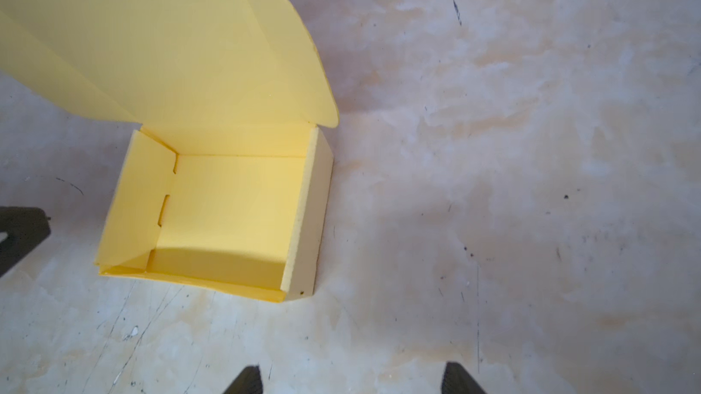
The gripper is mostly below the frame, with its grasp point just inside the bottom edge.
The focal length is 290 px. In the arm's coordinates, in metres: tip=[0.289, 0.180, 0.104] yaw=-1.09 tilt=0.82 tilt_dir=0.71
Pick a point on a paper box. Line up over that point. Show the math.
Paper box: pixel (181, 51)
Spot straight below the gripper: (381, 355)
Error right in the picture ≈ -0.081 m
Error up in the picture ≈ 0.139 m
Picture right, in the arm's axes = (cos(yaw), sin(yaw)) = (cos(-1.09), sin(-1.09)) = (0.462, -0.887)
Picture up, in the arm's axes = (-sin(yaw), cos(yaw)) = (0.887, 0.462)
Move = error right * picture right + error up * picture up = -0.081 * (0.462, -0.887) + 0.139 * (0.887, 0.462) = (0.086, 0.136) m
Target = tip + move = (0.289, 0.180) + (0.086, 0.136) = (0.375, 0.316) m
Distance to move = sqrt(0.086^2 + 0.136^2) = 0.161 m
Lined up before the move (within 0.02 m)? 0.161 >= 0.02, so no
